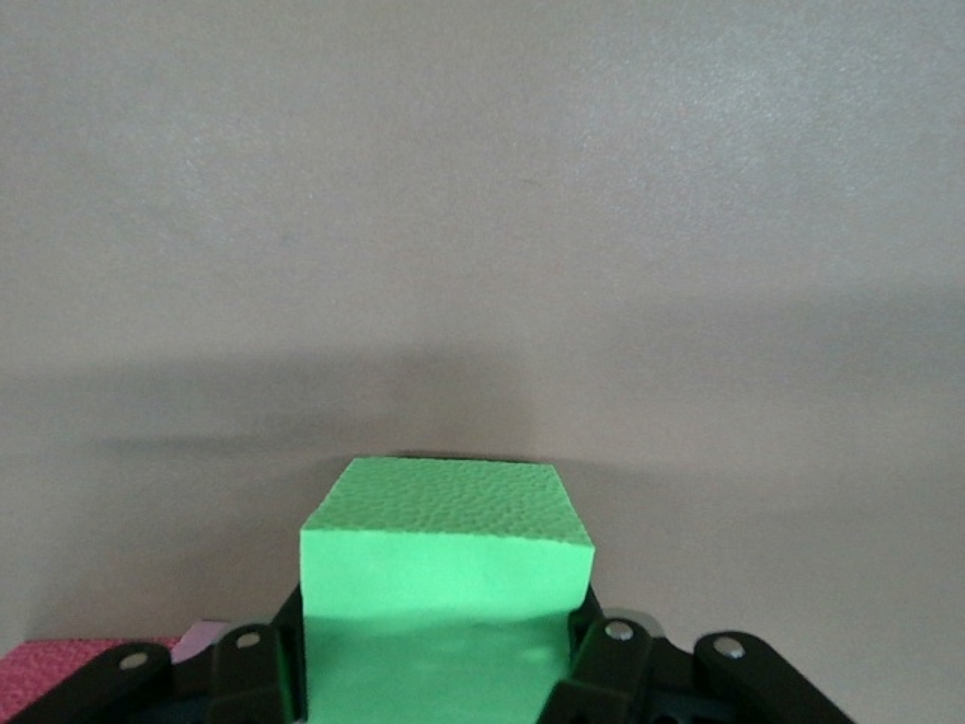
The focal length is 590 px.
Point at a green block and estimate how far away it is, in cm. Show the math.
Location: (447, 566)
Edges: (303, 591), (584, 591)
Size in the image = 584 − 303 = 281 px
Physical size ≈ 5.8 cm
Depth = focal length × physical size / size in the image = 590 × 5.8 / 281 = 12.2 cm
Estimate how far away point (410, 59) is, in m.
0.167
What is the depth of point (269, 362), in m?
0.185
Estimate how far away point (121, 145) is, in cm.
17.4
